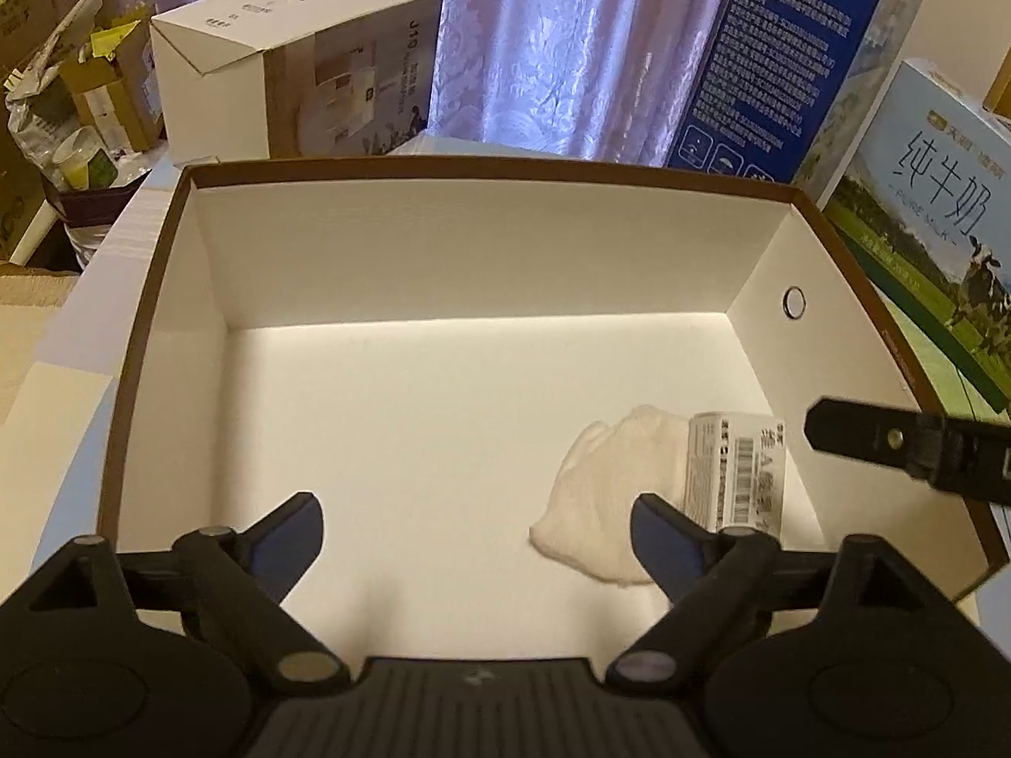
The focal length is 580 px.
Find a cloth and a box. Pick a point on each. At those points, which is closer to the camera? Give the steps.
Cloth: pixel (638, 456), depth ≈ 25.6 cm
Box: pixel (315, 61), depth ≈ 31.3 cm
Comparison: 25.6 < 31.3
Closer: cloth
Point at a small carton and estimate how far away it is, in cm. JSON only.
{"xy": [113, 89], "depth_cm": 65.1}
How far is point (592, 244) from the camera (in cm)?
31.1
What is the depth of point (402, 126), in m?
0.442
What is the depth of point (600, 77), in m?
1.213
